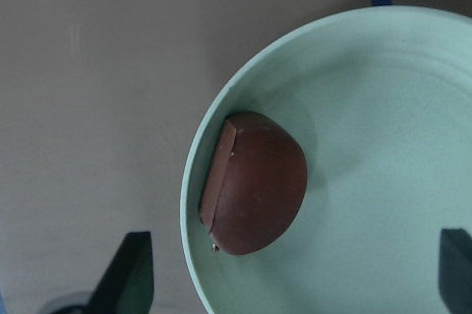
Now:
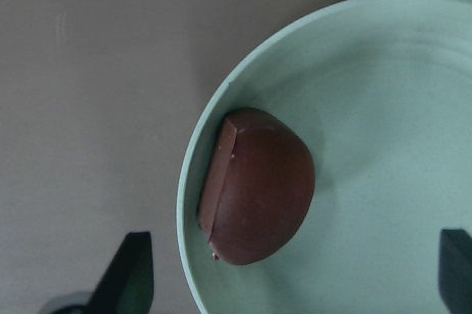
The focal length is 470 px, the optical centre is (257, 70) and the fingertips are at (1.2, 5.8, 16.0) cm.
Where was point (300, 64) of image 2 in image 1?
[295, 71]
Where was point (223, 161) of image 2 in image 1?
[223, 159]
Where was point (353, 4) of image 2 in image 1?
[343, 17]
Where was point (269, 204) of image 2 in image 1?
[265, 199]
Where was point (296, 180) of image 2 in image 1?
[290, 177]
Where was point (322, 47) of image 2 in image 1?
[315, 56]
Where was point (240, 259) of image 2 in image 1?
[238, 249]
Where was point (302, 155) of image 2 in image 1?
[296, 155]
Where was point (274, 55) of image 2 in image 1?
[270, 63]
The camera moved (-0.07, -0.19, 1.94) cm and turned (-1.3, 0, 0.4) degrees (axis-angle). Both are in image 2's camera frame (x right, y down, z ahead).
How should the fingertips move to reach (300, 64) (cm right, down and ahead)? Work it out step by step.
In image 1: (295, 71)
Lens distortion: small
Without the rotation = (295, 71) rotated by (1.3, 0, -0.4) degrees = (295, 60)
Parallax in x = 295 - 300 = -5 px, too small to triangulate
Estimated depth ≈ 21.3 cm
Right of the camera = (x - centre x) * depth / focal length = (300 - 257) * 21.3 / 470 = 1.9 cm
Down from the camera = (y - centre y) * depth / focal length = (64 - 70) * 21.3 / 470 = -0.3 cm
From the fingertips = (right, down, depth) - fingertips = (1.9, -0.3, 21.3) - (1.2, 5.8, 16.0) = (0.7, -6.1, 5.3) cm
Between the fingers? no
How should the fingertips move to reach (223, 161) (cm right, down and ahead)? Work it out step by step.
In image 1: (223, 159)
Lens distortion: small
Without the rotation = (223, 159) rotated by (1.3, 0, -0.4) degrees = (224, 148)
Parallax in y = 148 - 161 = -13 px
Pixels from centre = 148 - 70 = 78 px
Depth = (focal length * move down - pixels from centre * move ahead) / parallax = (470 * (-0.19) - 78 * 1.94) / (-13) = (-89.3 - 151.32) / (-13) = -240.62 / (-13) = 18.5 cm
Right of the camera = (x - centre x) * depth / focal length = (223 - 257) * 18.5 / 470 = -1.3 cm
Down from the camera = (y - centre y) * depth / focal length = (161 - 70) * 18.5 / 470 = 3.6 cm
From the fingertips = (right, down, depth) - fingertips = (-1.3, 3.6, 18.5) - (1.2, 5.8, 16.0) = (-2.5, -2.2, 2.5) cm
Between the fingers? no
